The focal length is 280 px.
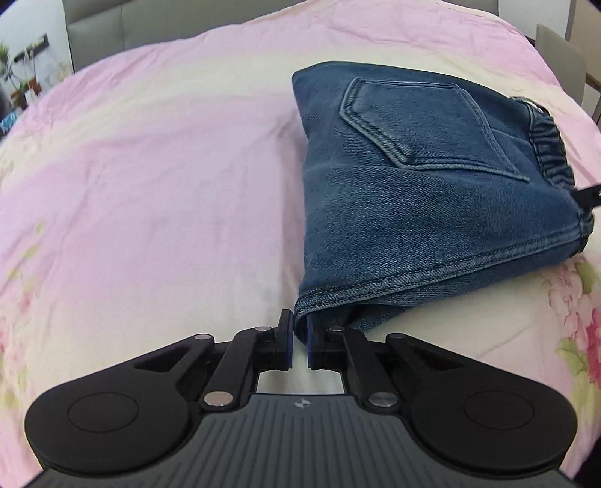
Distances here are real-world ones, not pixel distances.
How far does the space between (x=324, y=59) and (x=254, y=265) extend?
1.375ft

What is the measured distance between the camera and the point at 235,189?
8.91 inches

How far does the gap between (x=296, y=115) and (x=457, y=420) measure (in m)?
0.32

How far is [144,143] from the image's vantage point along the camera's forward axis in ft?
0.92

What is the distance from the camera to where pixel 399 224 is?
5.05 inches

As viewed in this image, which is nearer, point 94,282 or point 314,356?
point 314,356

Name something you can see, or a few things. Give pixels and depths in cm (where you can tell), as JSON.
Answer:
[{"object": "pants", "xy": [425, 195], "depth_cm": 13.1}, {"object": "grey headboard", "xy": [124, 26]}]

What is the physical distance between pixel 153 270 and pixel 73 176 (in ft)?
0.76

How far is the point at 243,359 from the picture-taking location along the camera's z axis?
0.08 m

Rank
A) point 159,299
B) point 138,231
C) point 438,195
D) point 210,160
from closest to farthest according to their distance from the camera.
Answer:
point 438,195
point 159,299
point 138,231
point 210,160

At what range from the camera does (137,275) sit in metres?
0.18

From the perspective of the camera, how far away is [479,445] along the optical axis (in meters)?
0.04

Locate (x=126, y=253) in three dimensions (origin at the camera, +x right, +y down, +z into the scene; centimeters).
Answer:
(-14.1, 0.2, 19.2)

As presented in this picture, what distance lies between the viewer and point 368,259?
123 mm

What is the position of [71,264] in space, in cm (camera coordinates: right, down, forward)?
(-20.7, 1.2, 18.6)

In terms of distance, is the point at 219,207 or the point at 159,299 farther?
the point at 219,207

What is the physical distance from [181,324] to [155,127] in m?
0.28

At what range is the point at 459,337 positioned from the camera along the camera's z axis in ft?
0.50
